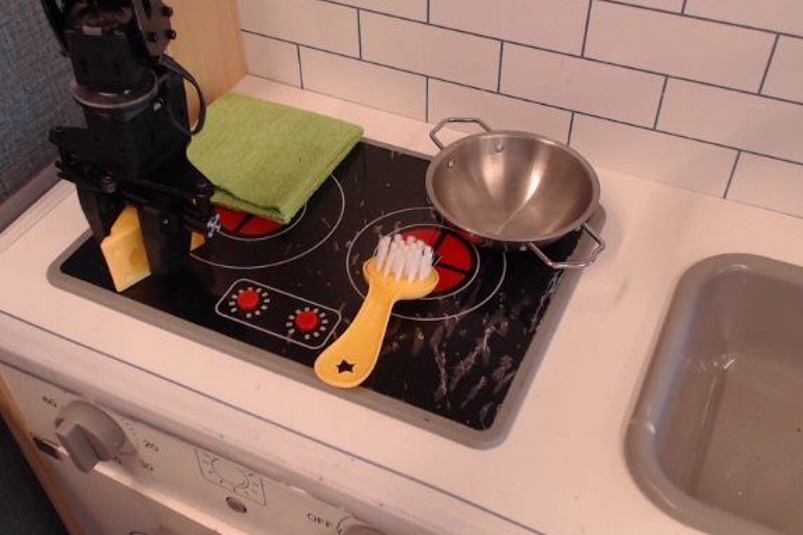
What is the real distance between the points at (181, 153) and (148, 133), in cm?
2.5
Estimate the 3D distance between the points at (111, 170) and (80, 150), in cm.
2.5
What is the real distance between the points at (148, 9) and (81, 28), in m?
0.032
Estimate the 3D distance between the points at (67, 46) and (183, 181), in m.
0.081
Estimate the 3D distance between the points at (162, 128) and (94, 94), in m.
0.041
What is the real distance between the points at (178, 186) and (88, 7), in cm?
9.2
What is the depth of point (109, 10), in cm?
39.0
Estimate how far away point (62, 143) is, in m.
0.447
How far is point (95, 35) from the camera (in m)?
0.380
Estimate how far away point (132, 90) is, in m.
0.399
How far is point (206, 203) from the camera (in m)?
0.432
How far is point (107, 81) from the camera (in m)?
0.396
